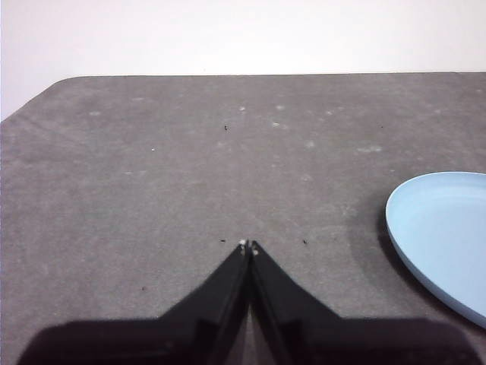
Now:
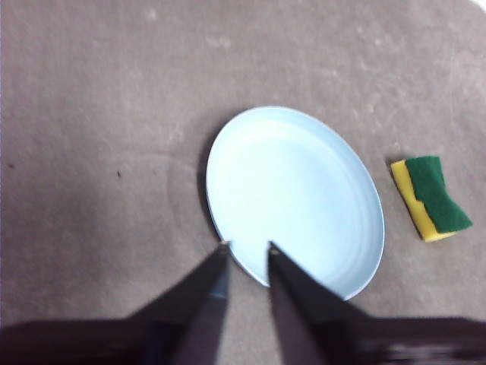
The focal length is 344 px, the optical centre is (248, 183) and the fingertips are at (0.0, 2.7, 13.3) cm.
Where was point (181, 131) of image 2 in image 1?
[353, 209]
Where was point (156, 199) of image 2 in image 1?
[343, 259]
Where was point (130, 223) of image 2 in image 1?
[322, 279]
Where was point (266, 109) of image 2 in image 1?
[435, 174]
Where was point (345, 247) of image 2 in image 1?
out of view
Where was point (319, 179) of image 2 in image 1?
out of view
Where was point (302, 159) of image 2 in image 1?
out of view
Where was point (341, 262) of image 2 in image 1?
out of view
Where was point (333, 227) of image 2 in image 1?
out of view
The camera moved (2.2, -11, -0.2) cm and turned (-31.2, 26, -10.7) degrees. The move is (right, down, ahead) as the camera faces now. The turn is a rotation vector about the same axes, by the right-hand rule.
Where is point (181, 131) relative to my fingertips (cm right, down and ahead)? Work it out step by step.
Match in image 1: (353, 209)
Lens distortion: small
Without the rotation = (353, 209) rotated by (31.2, -26, 10.7) degrees = (205, 15)
Shift in y = 15 − 131 = -116 px
Pixels from centre = 15 − 183 = -168 px
Depth = (focal length × move down − pixels from centre × move ahead) / shift = (344 × (-11) − (-168) × (-0.2)) / (-116) = (-3784 − 33.6) / (-116) = -3817.6 / (-116) = 32.9 cm
Right of the camera = (x − centre x) × depth / focal length = (181 − 248) × 32.9 / 344 = -6.4 cm
Down from the camera = (y − centre y) × depth / focal length = (131 − 183) × 32.9 / 344 = -5.0 cm
From the fingertips = (right, down, depth) − fingertips = (-6.4, -5.0, 32.9) − (0.0, 2.7, 13.3) = (-6.4, -7.7, 19.6) cm
Between the fingers? no
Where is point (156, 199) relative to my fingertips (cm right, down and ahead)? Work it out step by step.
Match in image 1: (343, 259)
Lens distortion: small
Without the rotation = (343, 259) rotated by (31.2, -26, 10.7) degrees = (184, 66)
Shift in y = 66 − 199 = -133 px
Pixels from centre = 66 − 183 = -117 px
Depth = (focal length × move down − pixels from centre × move ahead) / shift = (344 × (-11) − (-117) × (-0.2)) / (-133) = (-3784 − 23.4) / (-133) = -3807.4 / (-133) = 28.6 cm
Right of the camera = (x − centre x) × depth / focal length = (156 − 248) × 28.6 / 344 = -7.6 cm
Down from the camera = (y − centre y) × depth / focal length = (199 − 183) × 28.6 / 344 = 1.3 cm
From the fingertips = (right, down, depth) − fingertips = (-7.6, 1.3, 28.6) − (0.0, 2.7, 13.3) = (-7.6, -1.4, 15.3) cm
Between the fingers? no
